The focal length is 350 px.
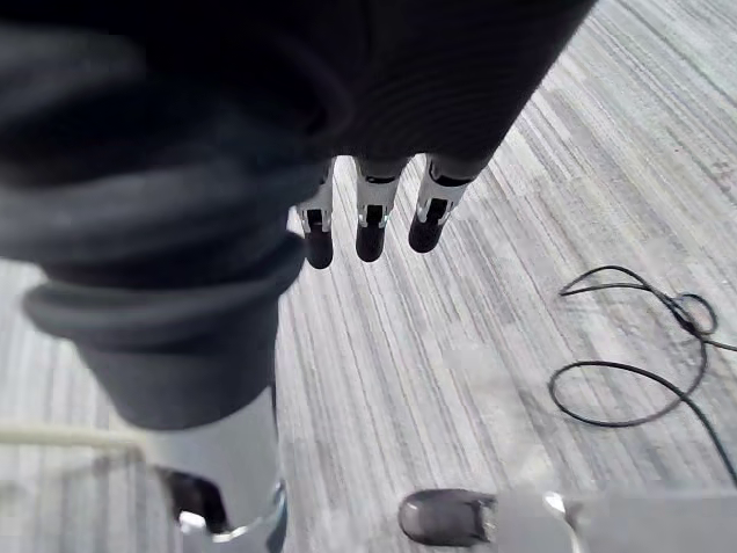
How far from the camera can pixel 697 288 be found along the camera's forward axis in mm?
559

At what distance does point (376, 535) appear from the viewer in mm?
485

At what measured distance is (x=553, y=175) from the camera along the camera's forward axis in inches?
27.18

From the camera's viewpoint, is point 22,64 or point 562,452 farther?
point 562,452

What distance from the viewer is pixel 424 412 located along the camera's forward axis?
0.543 meters

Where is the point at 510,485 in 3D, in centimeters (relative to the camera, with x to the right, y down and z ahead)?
(19.9, 29.4, 48.8)

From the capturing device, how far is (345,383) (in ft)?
1.908

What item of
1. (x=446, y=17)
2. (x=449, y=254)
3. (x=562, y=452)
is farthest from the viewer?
(x=449, y=254)

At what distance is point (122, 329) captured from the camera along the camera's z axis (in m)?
0.093

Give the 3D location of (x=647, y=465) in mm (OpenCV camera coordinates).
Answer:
(378, 257, 472)

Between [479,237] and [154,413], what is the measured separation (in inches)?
24.64

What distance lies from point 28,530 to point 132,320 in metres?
0.819

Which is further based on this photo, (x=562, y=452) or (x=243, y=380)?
(x=562, y=452)

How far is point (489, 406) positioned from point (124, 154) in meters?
0.565

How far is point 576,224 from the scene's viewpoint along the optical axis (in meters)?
0.641

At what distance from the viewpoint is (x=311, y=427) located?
1.833 ft

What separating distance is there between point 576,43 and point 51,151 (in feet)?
3.469

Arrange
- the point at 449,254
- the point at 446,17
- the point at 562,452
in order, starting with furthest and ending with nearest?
the point at 449,254 → the point at 562,452 → the point at 446,17

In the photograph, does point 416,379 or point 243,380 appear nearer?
point 243,380

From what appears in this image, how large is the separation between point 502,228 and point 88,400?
0.845 m

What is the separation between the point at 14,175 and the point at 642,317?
2.303 feet

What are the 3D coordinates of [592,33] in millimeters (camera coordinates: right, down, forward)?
(516, -560, 836)

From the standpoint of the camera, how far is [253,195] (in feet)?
0.205
